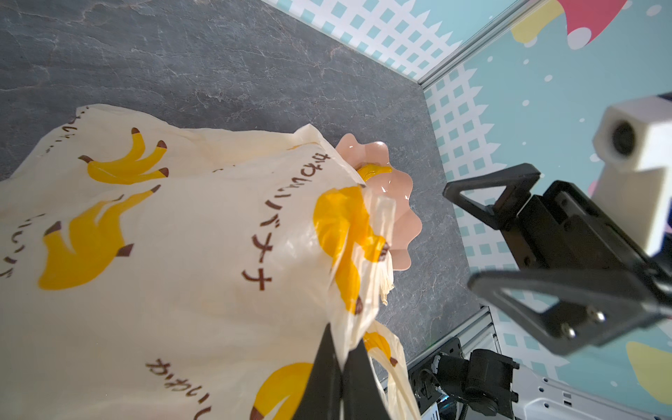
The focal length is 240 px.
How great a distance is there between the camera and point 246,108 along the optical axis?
39.0 cm

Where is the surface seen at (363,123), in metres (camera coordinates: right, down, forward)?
(0.055, -0.181, 0.570)

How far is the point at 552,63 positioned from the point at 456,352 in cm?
70.3

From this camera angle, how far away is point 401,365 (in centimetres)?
14.0

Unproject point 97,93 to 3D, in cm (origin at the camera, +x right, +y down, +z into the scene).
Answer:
(-28.7, -12.0, 27.7)

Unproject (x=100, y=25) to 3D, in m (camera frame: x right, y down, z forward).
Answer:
(-0.304, -0.209, 0.296)

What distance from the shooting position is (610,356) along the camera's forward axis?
1.721 ft

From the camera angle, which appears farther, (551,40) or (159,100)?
(551,40)

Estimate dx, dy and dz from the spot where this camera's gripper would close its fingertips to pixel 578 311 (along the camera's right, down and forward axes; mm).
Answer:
(149, 13, 52)

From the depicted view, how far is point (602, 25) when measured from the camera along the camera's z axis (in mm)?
524

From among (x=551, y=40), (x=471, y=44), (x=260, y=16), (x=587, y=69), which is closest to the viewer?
(x=260, y=16)

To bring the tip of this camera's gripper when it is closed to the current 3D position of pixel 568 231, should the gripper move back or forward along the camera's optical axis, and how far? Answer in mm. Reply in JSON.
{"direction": "forward", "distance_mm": 86}

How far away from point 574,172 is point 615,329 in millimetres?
601

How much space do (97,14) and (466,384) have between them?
2.491 feet

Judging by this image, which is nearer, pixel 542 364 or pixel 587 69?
pixel 587 69

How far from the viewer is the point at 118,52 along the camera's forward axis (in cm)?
30.0

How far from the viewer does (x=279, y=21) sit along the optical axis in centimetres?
48.5

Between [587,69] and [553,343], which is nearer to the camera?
[553,343]

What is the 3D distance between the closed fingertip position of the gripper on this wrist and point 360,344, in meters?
0.018

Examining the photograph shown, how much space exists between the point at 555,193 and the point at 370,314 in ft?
0.772

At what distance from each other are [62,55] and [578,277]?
515 mm

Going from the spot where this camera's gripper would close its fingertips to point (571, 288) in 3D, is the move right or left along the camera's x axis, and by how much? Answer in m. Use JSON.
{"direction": "right", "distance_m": 0.133}

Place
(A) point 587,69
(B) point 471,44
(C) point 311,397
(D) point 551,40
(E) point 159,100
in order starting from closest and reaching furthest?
1. (C) point 311,397
2. (E) point 159,100
3. (A) point 587,69
4. (D) point 551,40
5. (B) point 471,44

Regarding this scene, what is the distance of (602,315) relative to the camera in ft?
0.440

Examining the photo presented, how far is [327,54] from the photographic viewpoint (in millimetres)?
554

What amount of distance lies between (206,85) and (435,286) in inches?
23.99

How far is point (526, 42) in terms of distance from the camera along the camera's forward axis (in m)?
0.633
